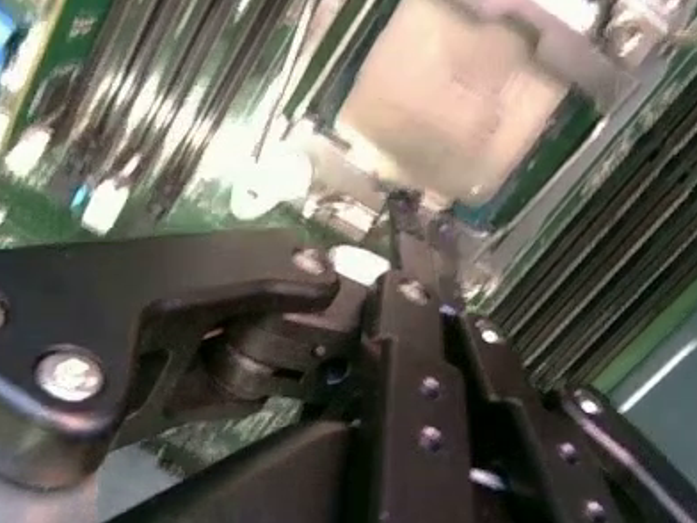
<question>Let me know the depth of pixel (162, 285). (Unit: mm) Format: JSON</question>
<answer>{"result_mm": 90}</answer>
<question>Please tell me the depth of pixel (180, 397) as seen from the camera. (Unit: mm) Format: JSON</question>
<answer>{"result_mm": 103}</answer>
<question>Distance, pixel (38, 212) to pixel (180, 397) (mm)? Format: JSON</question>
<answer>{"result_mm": 106}</answer>
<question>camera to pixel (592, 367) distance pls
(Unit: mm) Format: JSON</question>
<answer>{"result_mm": 200}</answer>
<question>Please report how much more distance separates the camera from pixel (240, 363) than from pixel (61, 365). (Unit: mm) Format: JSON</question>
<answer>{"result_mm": 39}</answer>
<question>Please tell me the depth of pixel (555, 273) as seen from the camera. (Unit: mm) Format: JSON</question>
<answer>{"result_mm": 187}</answer>
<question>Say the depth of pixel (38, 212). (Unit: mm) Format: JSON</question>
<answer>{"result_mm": 187}</answer>
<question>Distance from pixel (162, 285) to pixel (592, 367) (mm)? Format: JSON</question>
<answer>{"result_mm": 147}</answer>
